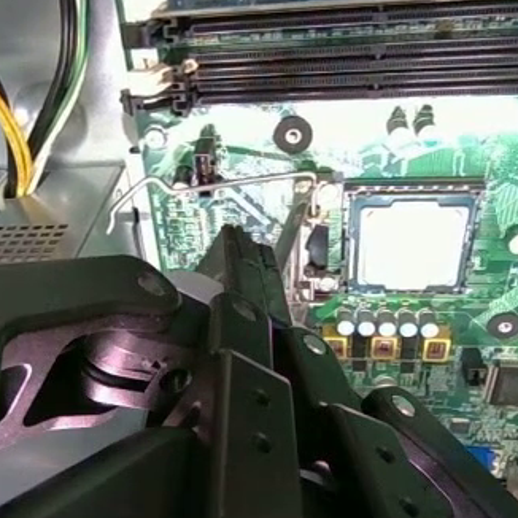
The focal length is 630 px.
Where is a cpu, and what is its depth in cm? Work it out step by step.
Position in the image: (410, 242)
Endpoints: (350, 241), (471, 241)
Span in pixels = 471 - 350 = 121 px
Actual span ≈ 3.8 cm
Distance from the camera = focal length · actual span / span in pixels = 630 · 3.8 / 121 = 19.8 cm
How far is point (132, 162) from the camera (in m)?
0.220
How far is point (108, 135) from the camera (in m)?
0.214
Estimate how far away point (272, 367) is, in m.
0.112
